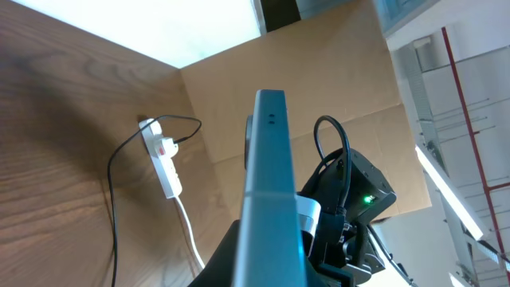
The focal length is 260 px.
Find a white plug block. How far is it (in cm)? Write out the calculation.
Position in the image: (162, 147)
Endpoints: (153, 123), (180, 193)
Size in pixels = √((180 - 153)² + (193 - 123)²) = 75 px
Real size ≈ 19.3 cm
Depth = focal length × real size / size in pixels = 260 × 19.3 / 75 = 66.9 cm
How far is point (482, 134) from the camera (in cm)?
295.4
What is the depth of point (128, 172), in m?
0.544
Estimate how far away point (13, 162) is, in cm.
32.7
